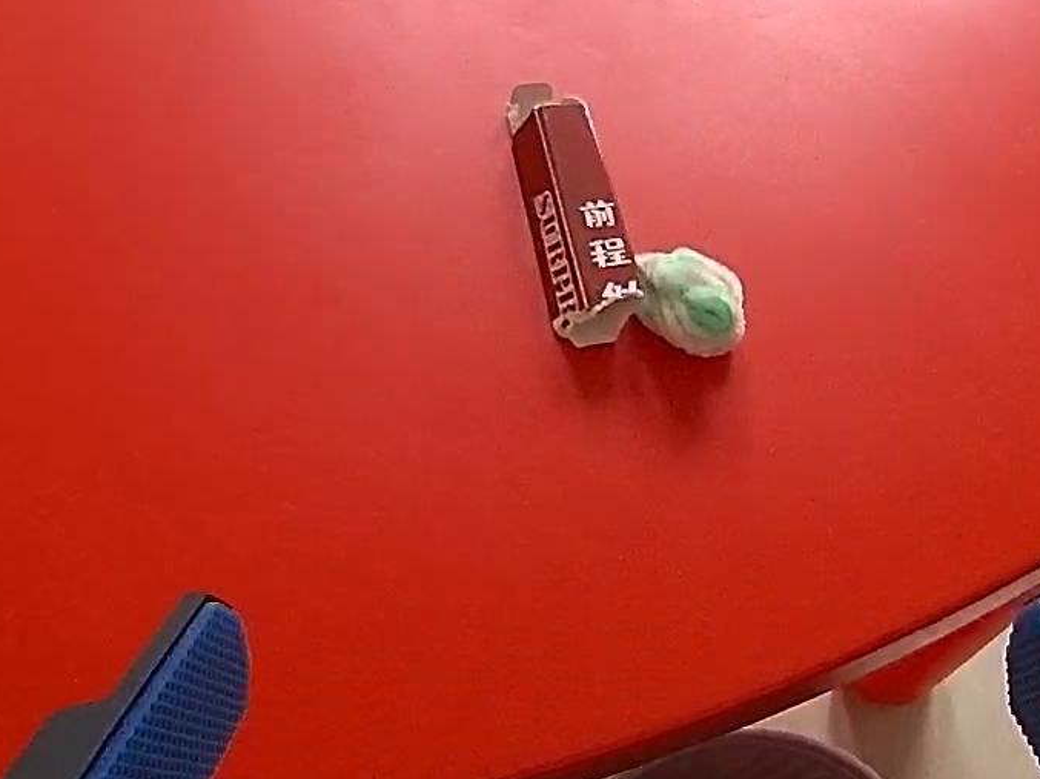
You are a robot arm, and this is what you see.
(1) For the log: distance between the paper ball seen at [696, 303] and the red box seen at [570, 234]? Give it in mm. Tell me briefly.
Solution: Straight-line distance, the paper ball seen at [696, 303] to the red box seen at [570, 234]: 40mm.
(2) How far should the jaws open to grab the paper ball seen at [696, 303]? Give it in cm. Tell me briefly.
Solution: Edge to edge, the paper ball seen at [696, 303] spans 2.8cm.
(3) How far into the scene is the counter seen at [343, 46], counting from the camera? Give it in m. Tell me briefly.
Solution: The distance from the camera to the counter seen at [343, 46] is 0.308m.
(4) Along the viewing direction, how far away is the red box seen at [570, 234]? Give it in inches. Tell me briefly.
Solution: The red box seen at [570, 234] is at a depth of 10.1in.
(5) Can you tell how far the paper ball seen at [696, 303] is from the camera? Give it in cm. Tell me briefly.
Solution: The z-distance from the camera to the paper ball seen at [696, 303] is 24.7cm.
